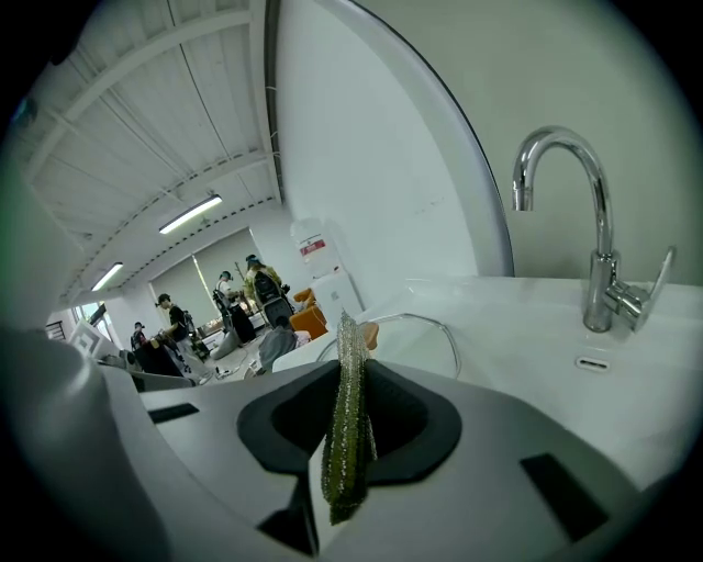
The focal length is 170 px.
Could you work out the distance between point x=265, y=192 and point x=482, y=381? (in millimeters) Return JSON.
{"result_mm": 4331}
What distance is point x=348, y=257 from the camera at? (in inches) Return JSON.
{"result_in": 45.8}
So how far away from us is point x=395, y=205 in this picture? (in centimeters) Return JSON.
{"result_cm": 50.3}
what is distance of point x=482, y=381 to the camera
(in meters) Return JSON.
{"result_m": 0.179}
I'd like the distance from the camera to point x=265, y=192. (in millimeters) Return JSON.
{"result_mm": 3253}
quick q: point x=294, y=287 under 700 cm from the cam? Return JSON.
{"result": true}
